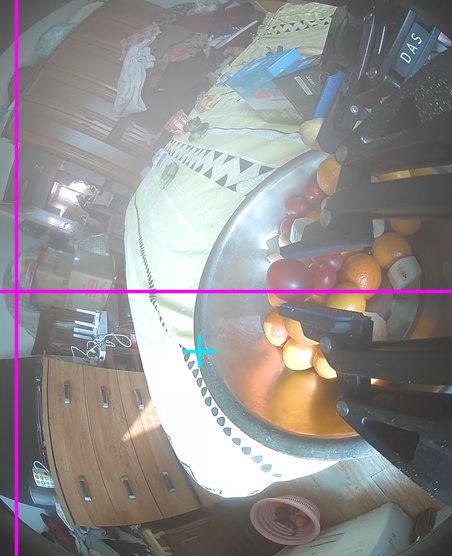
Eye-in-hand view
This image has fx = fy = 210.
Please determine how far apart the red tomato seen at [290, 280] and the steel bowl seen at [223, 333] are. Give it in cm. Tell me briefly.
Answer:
Just about 12.1 centimetres.
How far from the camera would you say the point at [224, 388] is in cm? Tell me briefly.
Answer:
Somewhere near 15.8 centimetres.
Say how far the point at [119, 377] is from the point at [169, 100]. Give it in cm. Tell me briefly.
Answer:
177.2 centimetres
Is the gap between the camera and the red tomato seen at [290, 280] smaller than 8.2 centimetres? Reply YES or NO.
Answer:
NO
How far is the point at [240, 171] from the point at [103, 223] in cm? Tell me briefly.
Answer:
481.3 centimetres
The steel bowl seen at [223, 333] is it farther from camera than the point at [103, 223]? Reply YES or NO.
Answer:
NO
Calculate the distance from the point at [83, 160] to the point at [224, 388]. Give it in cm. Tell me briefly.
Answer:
217.7 centimetres or so.
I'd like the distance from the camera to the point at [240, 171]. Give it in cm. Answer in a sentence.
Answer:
It's 41.0 centimetres away.
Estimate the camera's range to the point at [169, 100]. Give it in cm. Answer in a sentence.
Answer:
That's 109.0 centimetres.
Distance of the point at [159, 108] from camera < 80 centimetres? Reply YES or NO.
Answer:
NO
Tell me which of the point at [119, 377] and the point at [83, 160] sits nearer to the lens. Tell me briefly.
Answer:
Closer: the point at [119, 377]
